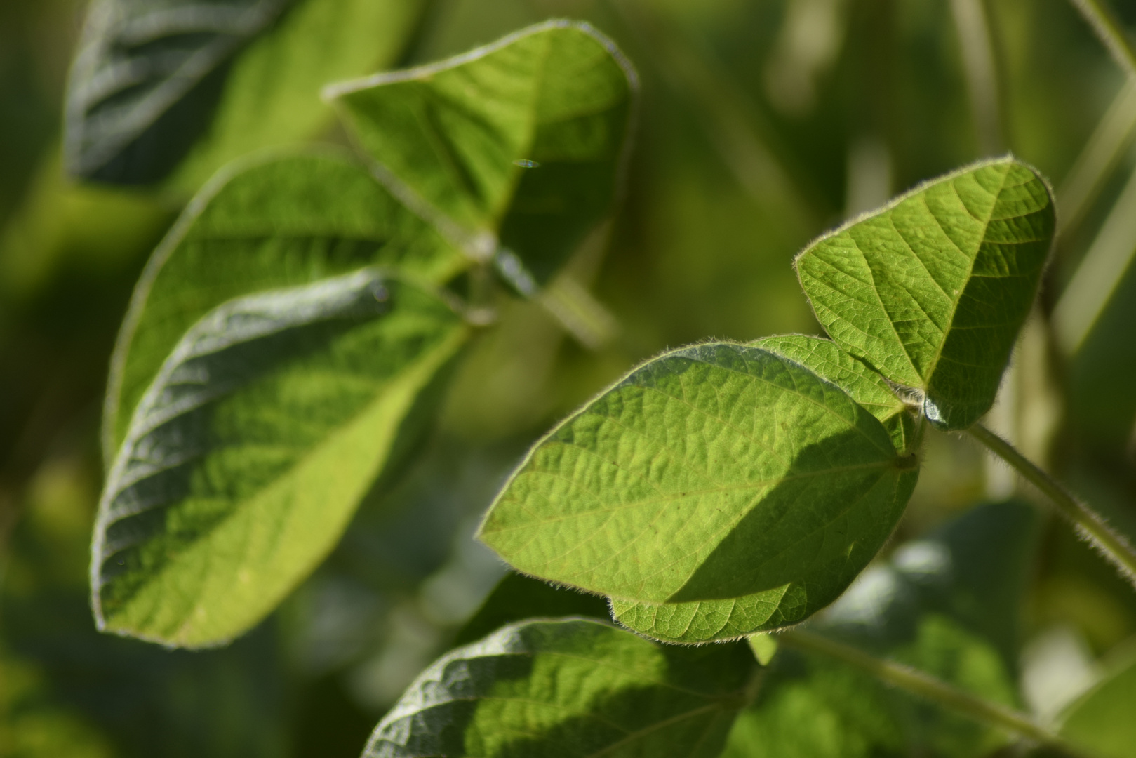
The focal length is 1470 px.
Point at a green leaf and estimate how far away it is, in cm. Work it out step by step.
Location: (708, 495)
Opposite edges: (483, 523), (916, 468)
Size in the image = √((916 − 483)² + (523 − 468)²) = 436 px
Real size ≈ 6.5 cm
Depth = focal length × real size ÷ size in the image = 1470 × 6.5 ÷ 436 = 21.9 cm
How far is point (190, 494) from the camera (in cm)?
26.7
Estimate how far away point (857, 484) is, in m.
0.23
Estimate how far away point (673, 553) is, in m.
0.22
